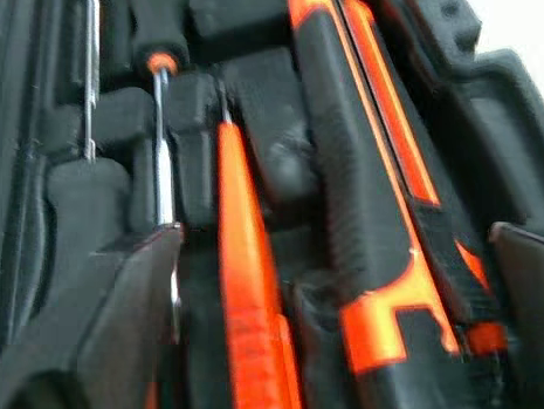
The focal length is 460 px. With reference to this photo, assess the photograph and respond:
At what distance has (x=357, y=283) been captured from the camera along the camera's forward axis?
0.09m

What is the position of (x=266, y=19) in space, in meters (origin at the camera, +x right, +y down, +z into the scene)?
(-0.002, -0.061, 0.154)

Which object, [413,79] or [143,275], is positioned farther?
[413,79]

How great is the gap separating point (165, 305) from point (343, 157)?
2.04 inches

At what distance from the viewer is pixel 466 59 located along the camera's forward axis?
12.0 centimetres

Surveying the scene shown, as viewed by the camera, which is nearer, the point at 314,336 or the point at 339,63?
the point at 314,336

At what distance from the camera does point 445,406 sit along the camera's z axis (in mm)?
74

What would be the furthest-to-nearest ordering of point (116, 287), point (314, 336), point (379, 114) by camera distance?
point (379, 114) > point (314, 336) > point (116, 287)

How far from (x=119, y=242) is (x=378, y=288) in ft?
0.16

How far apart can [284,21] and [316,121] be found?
5.2 cm

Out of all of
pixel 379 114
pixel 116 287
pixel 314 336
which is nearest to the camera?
pixel 116 287

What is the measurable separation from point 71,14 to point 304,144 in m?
0.11

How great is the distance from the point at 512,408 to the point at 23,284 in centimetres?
11.0

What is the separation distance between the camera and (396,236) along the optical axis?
0.310 ft

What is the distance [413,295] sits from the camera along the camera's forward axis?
0.09 m

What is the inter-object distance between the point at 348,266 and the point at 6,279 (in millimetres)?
83

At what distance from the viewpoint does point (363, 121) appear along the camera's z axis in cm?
11.3

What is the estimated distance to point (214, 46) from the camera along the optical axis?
159 mm

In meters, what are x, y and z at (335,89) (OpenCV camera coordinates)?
(0.016, -0.029, 0.120)

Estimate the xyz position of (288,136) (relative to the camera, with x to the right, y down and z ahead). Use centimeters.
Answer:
(0.5, -1.8, 12.4)

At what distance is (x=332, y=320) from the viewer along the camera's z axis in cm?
9.7

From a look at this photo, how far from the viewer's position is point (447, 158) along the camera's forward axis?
0.13 metres

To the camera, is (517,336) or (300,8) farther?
(300,8)
